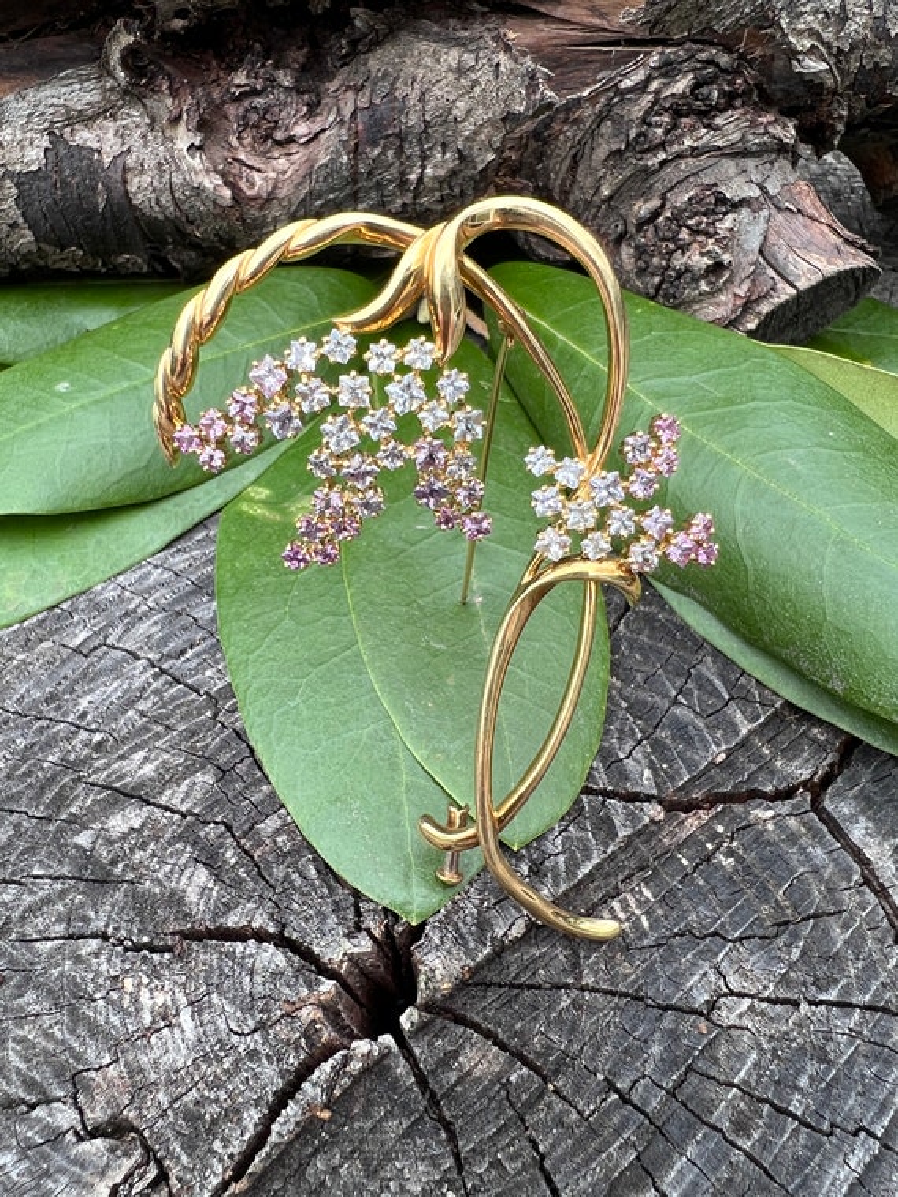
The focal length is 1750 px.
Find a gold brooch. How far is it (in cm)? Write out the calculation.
Pixel: (445, 455)
Endpoints: (319, 222), (615, 934)
Apparent size = sqrt((615 - 319)^2 + (934 - 222)^2) = 771 px
Actual size: about 5.9 cm
Distance = focal length * actual size / apparent size = 1750 * 5.9 / 771 = 13.4 cm
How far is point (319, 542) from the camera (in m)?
0.14
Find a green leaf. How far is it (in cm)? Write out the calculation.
Pixel: (397, 668)
Endpoints: (421, 919), (463, 347)
Apparent size = sqrt((463 - 421)^2 + (919 - 347)^2) = 574 px
Actual size: about 4.7 cm
Distance = focal length * actual size / apparent size = 1750 * 4.7 / 574 = 14.3 cm
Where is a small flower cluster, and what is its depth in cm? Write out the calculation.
Pixel: (353, 437)
Endpoints: (183, 424), (473, 455)
Apparent size = sqrt((473 - 183)^2 + (455 - 424)^2) = 292 px
Actual size: about 2.2 cm
Distance = focal length * actual size / apparent size = 1750 * 2.2 / 292 = 13.2 cm
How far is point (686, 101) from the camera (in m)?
0.17
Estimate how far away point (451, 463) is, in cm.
13.5
